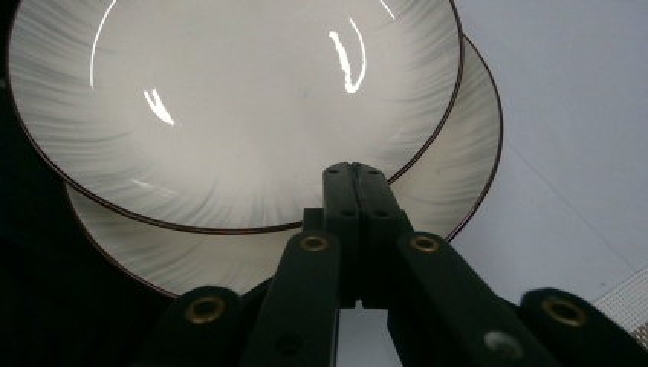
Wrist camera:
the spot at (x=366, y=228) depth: 8 centimetres
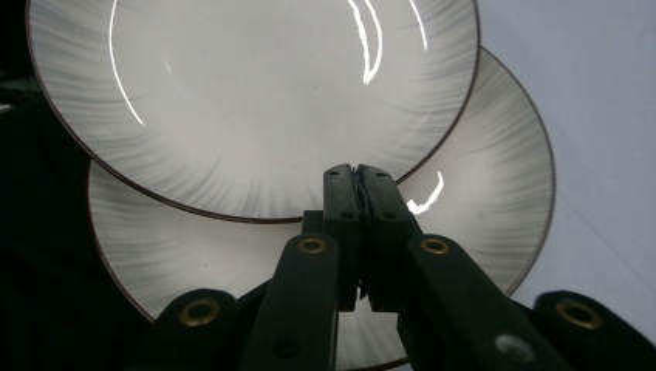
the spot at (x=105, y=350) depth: 19 centimetres
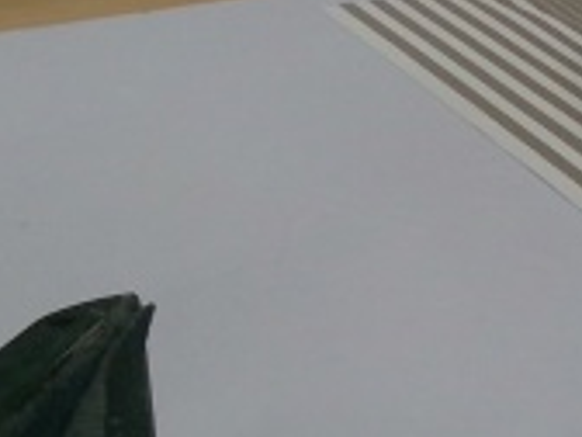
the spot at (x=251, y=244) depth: 30 centimetres
